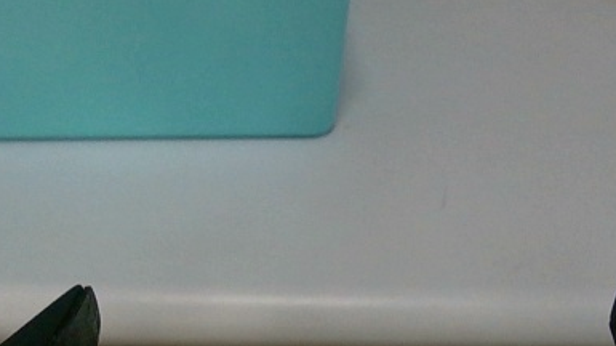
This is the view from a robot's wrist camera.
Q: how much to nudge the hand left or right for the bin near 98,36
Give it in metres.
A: 0.094 left
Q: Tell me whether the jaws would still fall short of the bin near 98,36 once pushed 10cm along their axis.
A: yes
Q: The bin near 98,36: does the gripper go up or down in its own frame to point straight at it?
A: down
